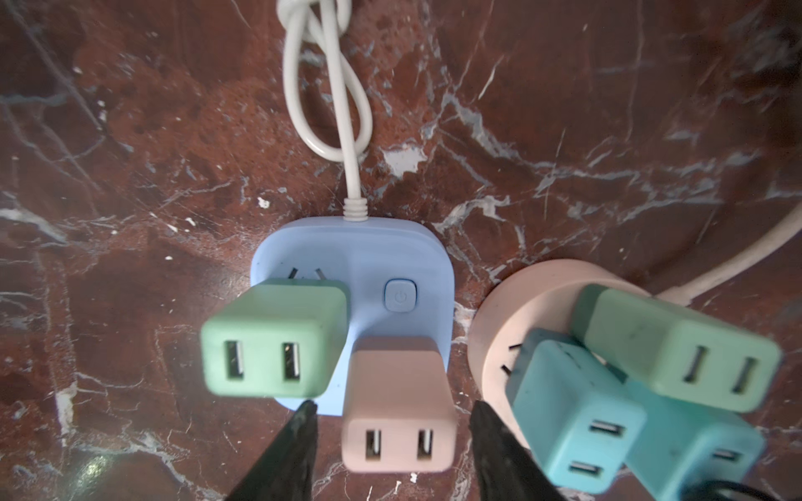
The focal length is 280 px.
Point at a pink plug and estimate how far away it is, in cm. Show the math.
Position in the image: (397, 381)
Endpoints: (344, 405), (453, 405)
Size in pixels = 453 - 344 = 109 px
True size ≈ 3.8 cm
Distance from the camera = focal length · true size / size in pixels = 280 · 3.8 / 109 = 9.8 cm
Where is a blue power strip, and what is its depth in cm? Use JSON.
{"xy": [373, 247], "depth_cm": 12.8}
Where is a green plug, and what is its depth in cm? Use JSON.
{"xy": [274, 338], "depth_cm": 8.9}
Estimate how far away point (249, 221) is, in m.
0.155
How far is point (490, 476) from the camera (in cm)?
7.8
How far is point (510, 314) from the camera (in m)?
0.140
